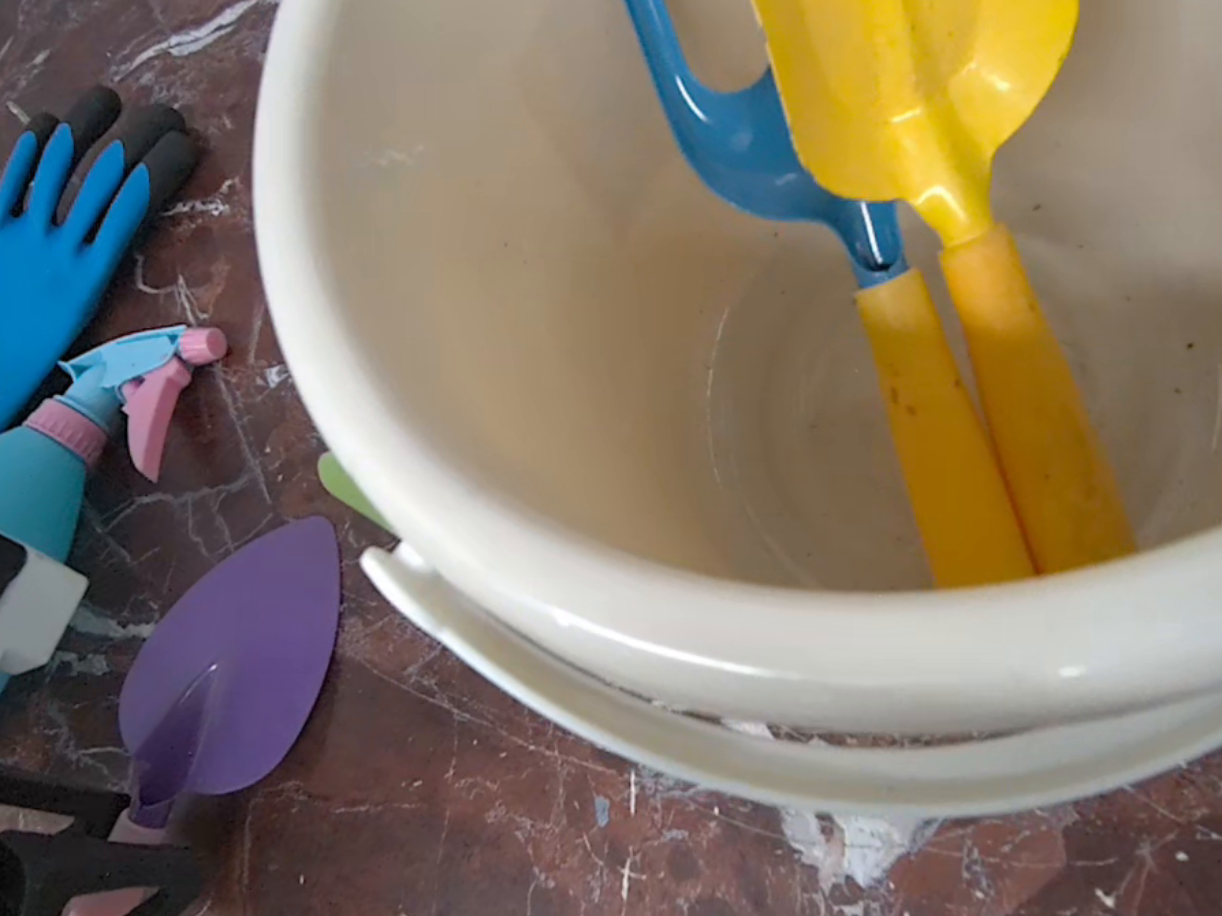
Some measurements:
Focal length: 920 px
If a pan meant to centre the purple trowel went the wrong way, which edge of the view would the purple trowel drift toward, right or left? Return JSON.
=> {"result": "left"}
If the purple trowel were shoved to the right across the picture, would it head toward the edge or the middle? Return JSON.
=> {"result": "the middle"}
